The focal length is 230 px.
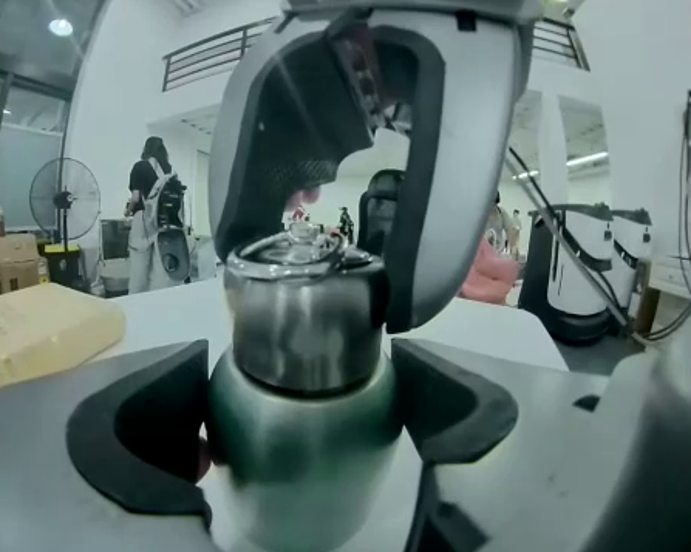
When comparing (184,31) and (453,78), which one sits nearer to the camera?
(453,78)

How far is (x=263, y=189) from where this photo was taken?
0.306ft

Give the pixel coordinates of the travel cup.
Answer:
[300,473]

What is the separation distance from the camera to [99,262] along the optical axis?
1.582m

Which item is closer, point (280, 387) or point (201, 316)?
point (280, 387)

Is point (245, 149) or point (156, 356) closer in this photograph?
point (156, 356)

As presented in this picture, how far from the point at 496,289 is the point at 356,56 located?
1823mm

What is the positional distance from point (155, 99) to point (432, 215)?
420.3 cm

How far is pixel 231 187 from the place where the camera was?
0.257 feet

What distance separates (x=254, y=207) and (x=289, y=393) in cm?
7.2

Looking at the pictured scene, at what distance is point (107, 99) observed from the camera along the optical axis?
1.395 meters

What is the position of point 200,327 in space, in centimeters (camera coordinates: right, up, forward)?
(-17.8, -7.1, 25.9)

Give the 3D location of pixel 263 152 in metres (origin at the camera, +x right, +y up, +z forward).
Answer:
(-0.034, 0.053, 0.087)

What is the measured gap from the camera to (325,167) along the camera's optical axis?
0.385 ft

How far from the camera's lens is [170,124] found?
93.26 inches

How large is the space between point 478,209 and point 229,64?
3.626 metres

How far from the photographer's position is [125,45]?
125.1 centimetres

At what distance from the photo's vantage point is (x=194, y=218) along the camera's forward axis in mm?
3484
